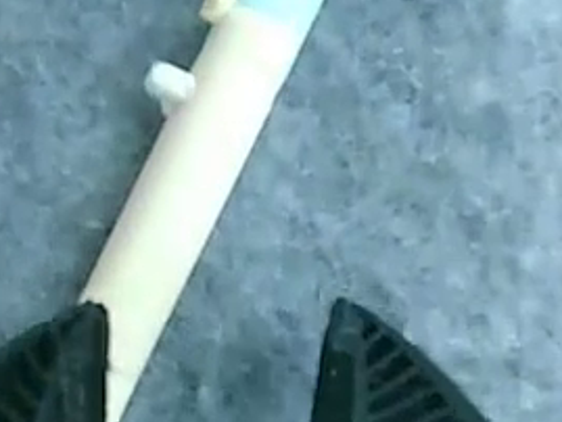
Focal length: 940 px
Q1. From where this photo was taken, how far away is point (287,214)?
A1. 134mm

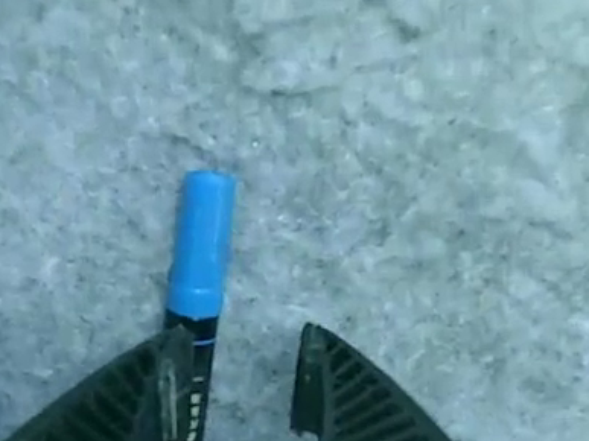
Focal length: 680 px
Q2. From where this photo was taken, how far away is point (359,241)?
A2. 125mm

